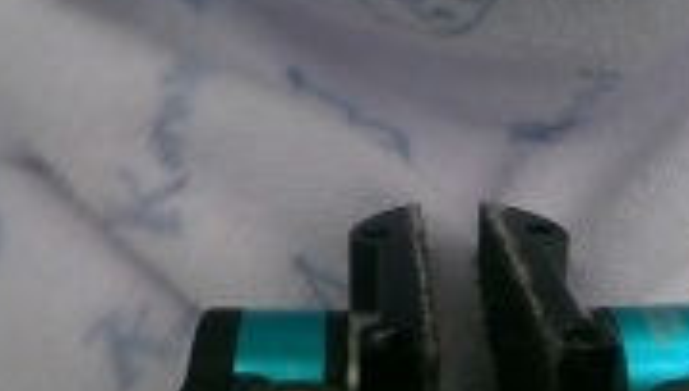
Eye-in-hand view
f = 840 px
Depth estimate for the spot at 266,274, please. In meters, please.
0.099 m.
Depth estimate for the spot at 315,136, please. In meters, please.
0.104 m.
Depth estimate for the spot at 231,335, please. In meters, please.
0.080 m.
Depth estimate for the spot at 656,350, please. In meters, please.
0.074 m.
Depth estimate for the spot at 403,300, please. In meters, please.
0.080 m.
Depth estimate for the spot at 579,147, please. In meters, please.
0.103 m.
